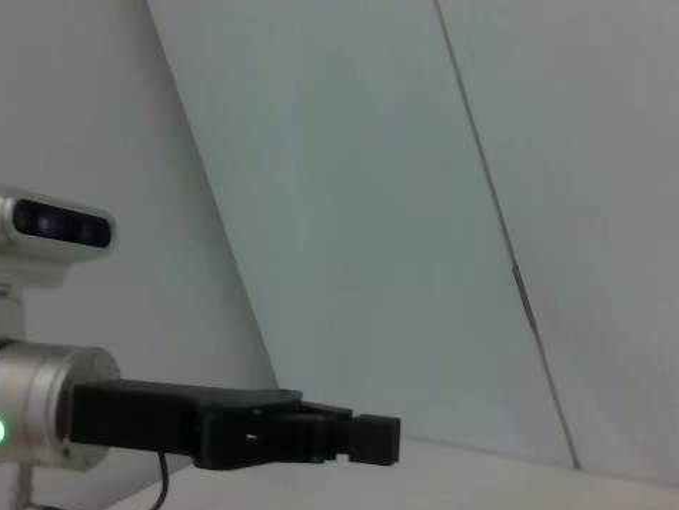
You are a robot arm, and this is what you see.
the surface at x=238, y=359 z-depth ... 910 mm
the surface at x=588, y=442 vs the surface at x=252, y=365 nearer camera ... The surface at x=588, y=442
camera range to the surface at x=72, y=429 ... 383 mm
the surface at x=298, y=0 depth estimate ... 685 mm
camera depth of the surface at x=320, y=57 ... 685 mm
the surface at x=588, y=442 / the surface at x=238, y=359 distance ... 408 mm
